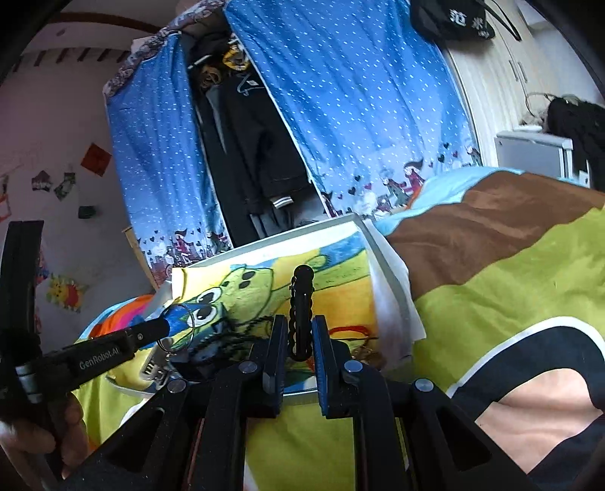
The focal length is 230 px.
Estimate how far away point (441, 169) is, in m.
0.62
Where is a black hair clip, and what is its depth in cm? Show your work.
Location: (301, 302)
Endpoints: (289, 312), (312, 313)
Span in pixels = √((312 − 289)² + (313 − 312)²) = 23 px
Real span ≈ 1.2 cm
Depth = focal length × real span / span in pixels = 230 × 1.2 / 23 = 12.0 cm
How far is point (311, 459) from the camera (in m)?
0.12
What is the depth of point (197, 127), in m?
0.77
